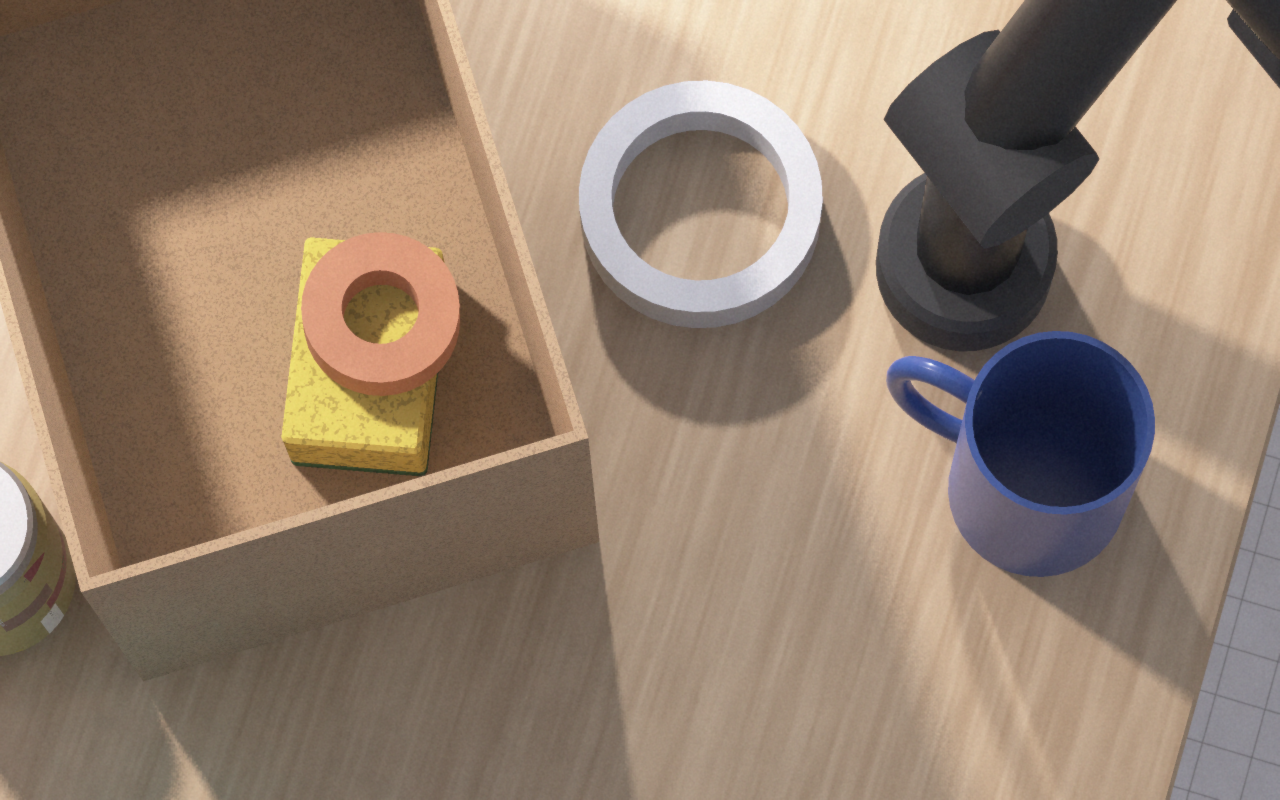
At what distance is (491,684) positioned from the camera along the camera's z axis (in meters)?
1.633

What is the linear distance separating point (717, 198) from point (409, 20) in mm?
157

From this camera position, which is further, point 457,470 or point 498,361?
point 498,361

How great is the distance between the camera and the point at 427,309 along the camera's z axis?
1.612 metres

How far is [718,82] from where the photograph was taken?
1.678 meters

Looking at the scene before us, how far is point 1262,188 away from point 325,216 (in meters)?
0.405

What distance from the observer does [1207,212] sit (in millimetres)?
1684

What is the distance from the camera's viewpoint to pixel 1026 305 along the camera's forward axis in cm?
163.9

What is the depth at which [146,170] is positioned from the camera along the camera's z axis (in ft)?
5.556

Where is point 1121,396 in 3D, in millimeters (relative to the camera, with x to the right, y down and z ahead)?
(195, -1, 1583)

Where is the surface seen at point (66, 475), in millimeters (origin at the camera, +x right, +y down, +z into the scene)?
(-222, 29, 1510)

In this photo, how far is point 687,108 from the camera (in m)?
1.675

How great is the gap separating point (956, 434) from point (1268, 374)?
0.143 meters

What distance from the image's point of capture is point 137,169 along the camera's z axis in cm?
169.4

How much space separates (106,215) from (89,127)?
0.041m

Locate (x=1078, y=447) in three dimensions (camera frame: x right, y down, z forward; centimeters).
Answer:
(18.5, 2.0, 165.3)

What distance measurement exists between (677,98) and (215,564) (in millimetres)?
319

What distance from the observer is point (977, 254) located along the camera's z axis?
1.585m

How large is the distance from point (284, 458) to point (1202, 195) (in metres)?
0.410

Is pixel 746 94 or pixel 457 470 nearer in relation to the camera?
pixel 457 470
